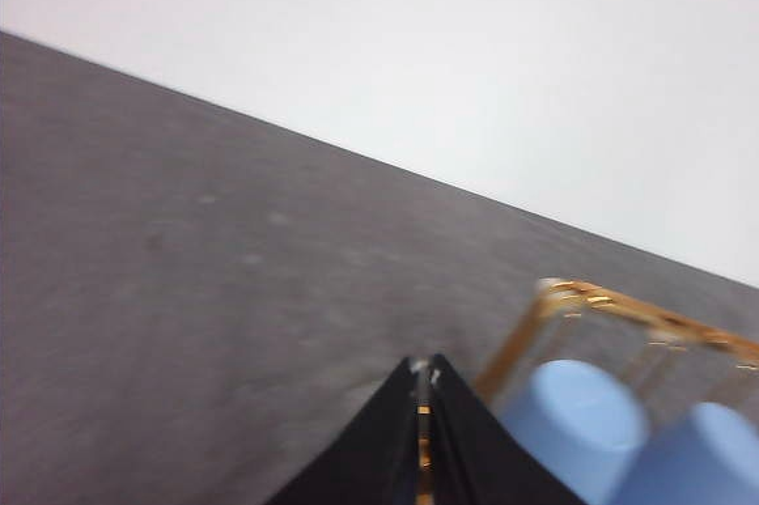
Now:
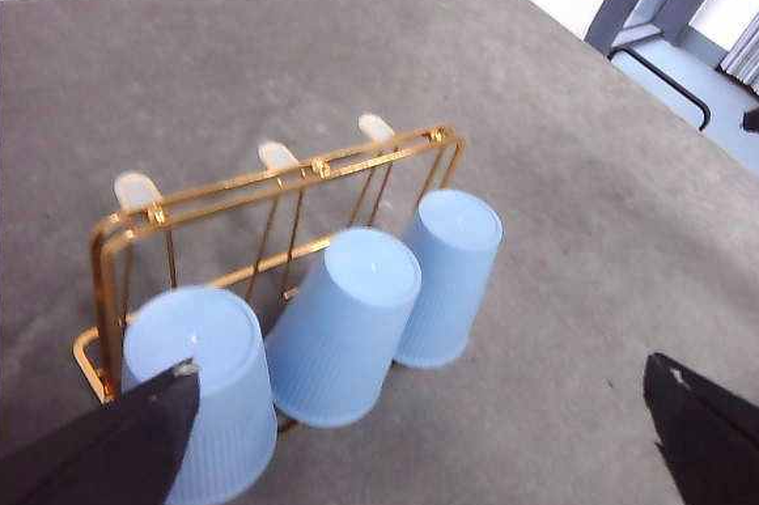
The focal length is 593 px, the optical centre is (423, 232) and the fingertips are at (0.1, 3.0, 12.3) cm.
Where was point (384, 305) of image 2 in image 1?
[751, 482]
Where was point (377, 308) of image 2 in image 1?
[743, 481]
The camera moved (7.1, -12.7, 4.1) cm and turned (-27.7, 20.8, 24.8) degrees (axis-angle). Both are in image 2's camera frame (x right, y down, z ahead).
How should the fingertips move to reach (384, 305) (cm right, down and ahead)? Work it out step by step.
In image 1: (751, 482)
Lens distortion: small
Corrected for the turn = (751, 482) rotated by (27.7, -20.8, -24.8) degrees = (509, 84)
Shift in y = 84 − 305 = -221 px
Pixels from centre = 84 − 232 = -148 px
Depth = (focal length × move down − pixels from centre × move ahead) ÷ shift = (593 × (-12.7) − (-148) × 4.1) ÷ (-221) = (-7531.1 − (-606.8)) ÷ (-221) = -6924.3 ÷ (-221) = 31.3 cm
Right of the camera = (x − centre x) × depth ÷ focal length = (384 − 423) × 31.3 ÷ 593 = -2.1 cm
Down from the camera = (y − centre y) × depth ÷ focal length = (305 − 232) × 31.3 ÷ 593 = 3.9 cm
Offset = (right, down, depth) − fingertips = (-2.1, 3.9, 31.3) − (0.1, 3.0, 12.3) = (-2.2, 0.9, 19.0) cm
Between the fingers? no
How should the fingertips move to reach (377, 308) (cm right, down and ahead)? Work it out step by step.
In image 1: (743, 481)
Lens distortion: small
Corrected for the turn = (743, 481) rotated by (27.7, -20.8, -24.8) degrees = (503, 86)
Shift in y = 86 − 308 = -222 px
Pixels from centre = 86 − 232 = -146 px
Depth = (focal length × move down − pixels from centre × move ahead) ÷ shift = (593 × (-12.7) − (-146) × 4.1) ÷ (-222) = (-7531.1 − (-598.6)) ÷ (-222) = -6932.5 ÷ (-222) = 31.2 cm
Right of the camera = (x − centre x) × depth ÷ focal length = (377 − 423) × 31.2 ÷ 593 = -2.4 cm
Down from the camera = (y − centre y) × depth ÷ focal length = (308 − 232) × 31.2 ÷ 593 = 4.0 cm
Offset = (right, down, depth) − fingertips = (-2.4, 4.0, 31.2) − (0.1, 3.0, 12.3) = (-2.5, 1.0, 18.9) cm
Between the fingers? no
